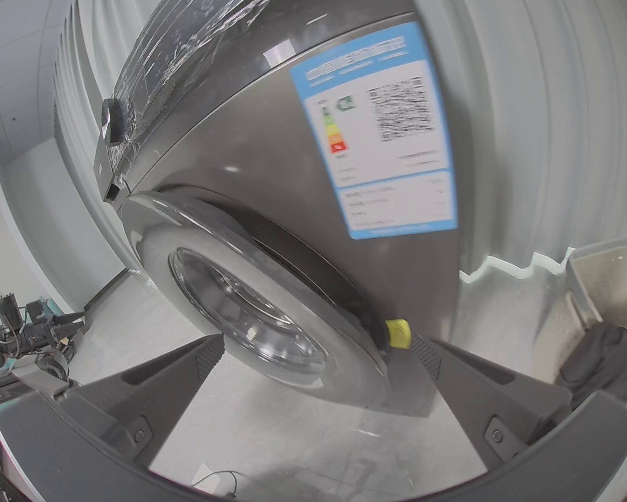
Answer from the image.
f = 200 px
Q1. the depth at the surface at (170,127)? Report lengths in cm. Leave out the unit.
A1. 12.7

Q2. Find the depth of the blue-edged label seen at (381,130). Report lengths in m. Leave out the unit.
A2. 0.086

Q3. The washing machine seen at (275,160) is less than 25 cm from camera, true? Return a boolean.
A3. True

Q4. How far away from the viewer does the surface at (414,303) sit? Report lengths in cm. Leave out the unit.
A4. 15.3

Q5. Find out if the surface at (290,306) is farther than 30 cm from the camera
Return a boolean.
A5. False

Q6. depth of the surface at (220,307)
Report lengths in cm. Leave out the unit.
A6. 42.9

